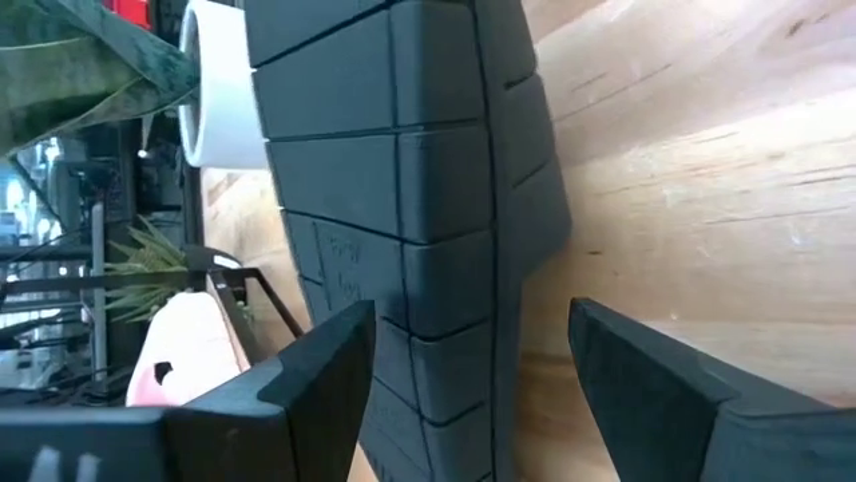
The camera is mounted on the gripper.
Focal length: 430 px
**Figure out the distance from the fingertips to the white pot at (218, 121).
a) 497 millimetres
b) 314 millimetres
c) 198 millimetres**
c)

**Is the separation between the black slide at (405, 114) and the tool tip below 80 millimetres?
a) No
b) Yes**
b)

